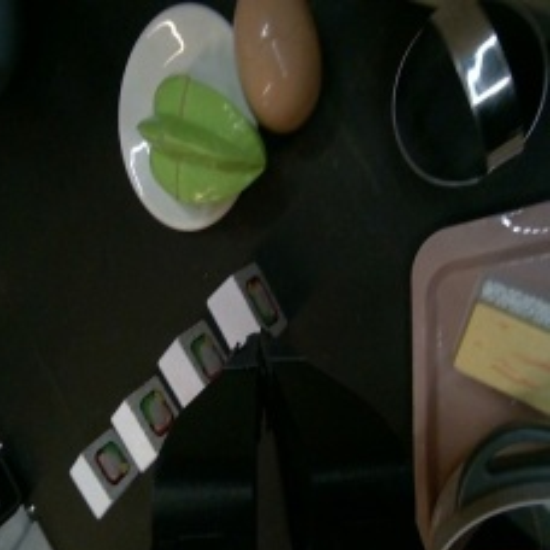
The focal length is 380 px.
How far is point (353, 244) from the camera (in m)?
0.198
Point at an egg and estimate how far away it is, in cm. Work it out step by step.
Position in the image: (276, 42)
Endpoints: (237, 66), (319, 66)
Size in pixels = 319 - 237 = 82 px
Actual size ≈ 3.7 cm
Depth = focal length × actual size / size in pixels = 380 × 3.7 / 82 = 17.1 cm
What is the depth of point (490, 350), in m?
0.161
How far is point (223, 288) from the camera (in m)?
0.201
